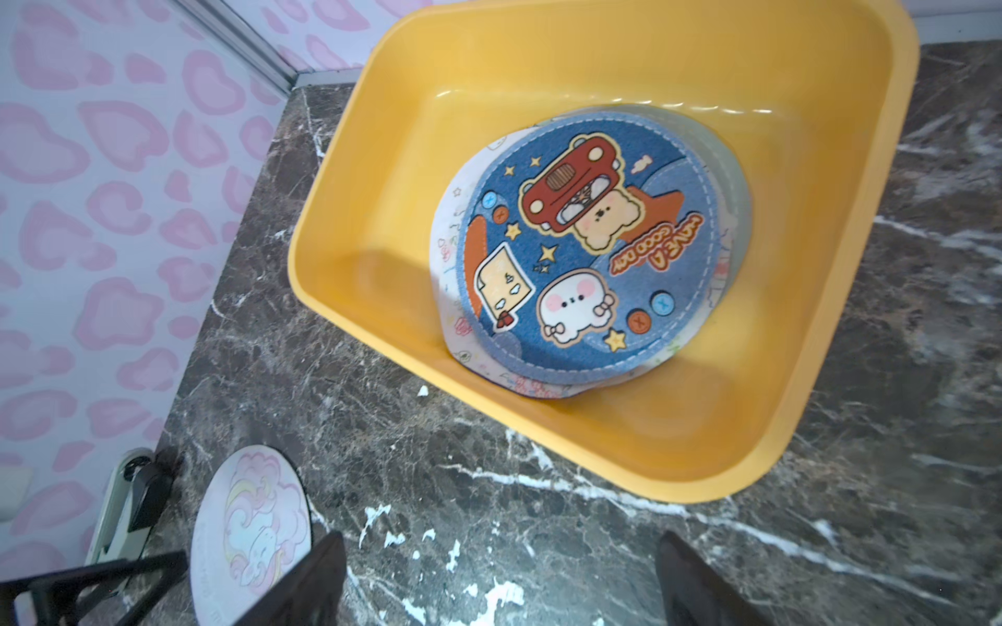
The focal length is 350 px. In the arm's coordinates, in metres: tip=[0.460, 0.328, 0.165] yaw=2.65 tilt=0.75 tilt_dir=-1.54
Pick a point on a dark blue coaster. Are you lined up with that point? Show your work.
Dark blue coaster: pixel (591, 243)
Where the gripper would land, going straight down: (580, 457)
Error right in the picture ≈ 0.001 m
Error up in the picture ≈ 0.117 m
Picture right, in the arm's axes = (cos(yaw), sin(yaw)) = (cos(2.65), sin(2.65)) = (-0.882, 0.472)
Picture up, in the arm's axes = (-sin(yaw), cos(yaw)) = (-0.472, -0.882)
Move = error right × picture right + error up × picture up = 0.001 × (-0.882, 0.472) + 0.117 × (-0.472, -0.882) = (-0.056, -0.103) m
New position = tip + move = (0.460, 0.328) + (-0.056, -0.103) = (0.404, 0.225) m
Distance to move = √((-0.056)² + (-0.103)²) = 0.117 m
Lined up (within 0.02 m)? 0.117 ≥ 0.02, so no
